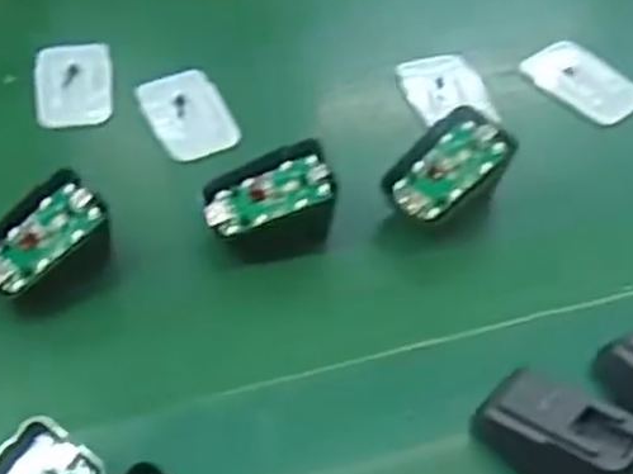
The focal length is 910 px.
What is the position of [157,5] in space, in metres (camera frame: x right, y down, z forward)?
(-0.127, -0.185, 0.727)

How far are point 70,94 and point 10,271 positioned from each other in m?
0.147

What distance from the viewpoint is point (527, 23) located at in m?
0.934

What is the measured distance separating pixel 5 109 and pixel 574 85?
371 mm

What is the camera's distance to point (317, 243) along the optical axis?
1.618 feet

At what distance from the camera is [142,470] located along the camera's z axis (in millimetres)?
343

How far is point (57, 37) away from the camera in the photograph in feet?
2.200

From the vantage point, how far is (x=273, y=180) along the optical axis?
46.9 centimetres

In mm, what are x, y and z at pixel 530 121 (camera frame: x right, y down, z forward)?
(126, -68, 548)

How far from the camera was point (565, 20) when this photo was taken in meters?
0.948

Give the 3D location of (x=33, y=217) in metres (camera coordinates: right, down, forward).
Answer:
(-0.141, -0.010, 0.445)

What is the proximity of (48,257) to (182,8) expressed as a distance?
1.181 ft

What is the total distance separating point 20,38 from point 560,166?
0.385 m

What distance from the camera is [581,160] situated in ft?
1.808

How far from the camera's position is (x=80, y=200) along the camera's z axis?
0.447 meters

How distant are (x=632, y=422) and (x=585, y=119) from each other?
0.224 metres

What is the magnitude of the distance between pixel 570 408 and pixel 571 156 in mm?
199

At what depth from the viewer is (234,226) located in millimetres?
462
